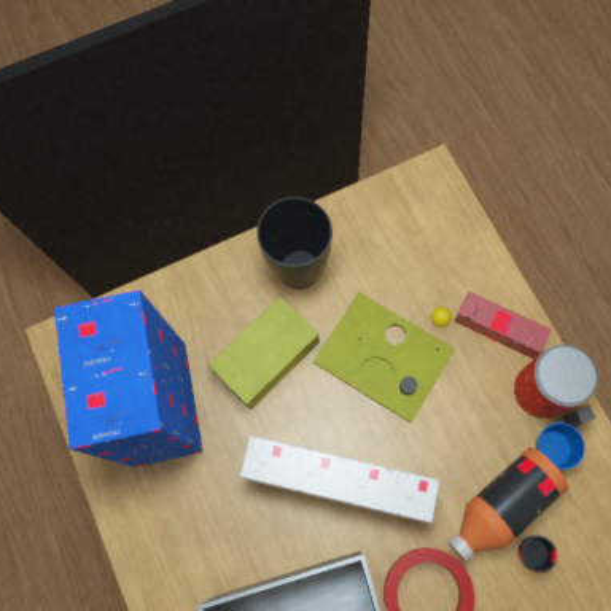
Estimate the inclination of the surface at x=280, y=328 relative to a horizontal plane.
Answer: ~0 degrees
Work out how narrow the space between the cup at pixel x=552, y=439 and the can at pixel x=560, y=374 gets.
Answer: ~0.010 metres
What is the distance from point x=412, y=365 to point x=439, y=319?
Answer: ~0.071 metres
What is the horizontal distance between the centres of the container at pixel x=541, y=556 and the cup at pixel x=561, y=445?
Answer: ~0.131 metres
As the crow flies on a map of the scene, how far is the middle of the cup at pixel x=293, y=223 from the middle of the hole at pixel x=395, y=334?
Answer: ~0.160 metres
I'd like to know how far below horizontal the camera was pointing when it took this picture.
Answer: ~73 degrees
